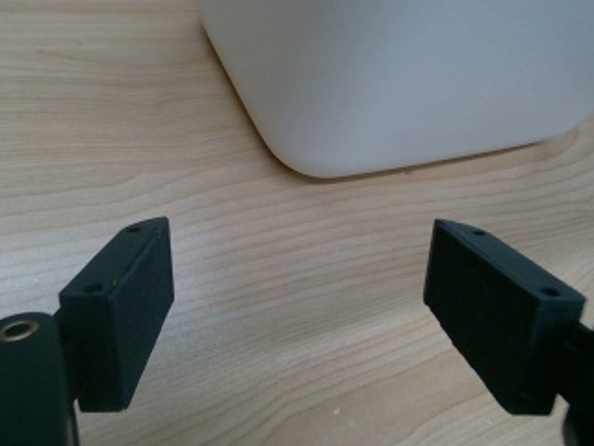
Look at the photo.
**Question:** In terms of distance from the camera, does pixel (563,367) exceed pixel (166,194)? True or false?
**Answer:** False.

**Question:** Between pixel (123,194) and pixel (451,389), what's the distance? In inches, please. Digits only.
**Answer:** 6.5

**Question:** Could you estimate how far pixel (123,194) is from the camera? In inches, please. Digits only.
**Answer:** 6.9

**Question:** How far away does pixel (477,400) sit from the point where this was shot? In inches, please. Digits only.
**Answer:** 6.9

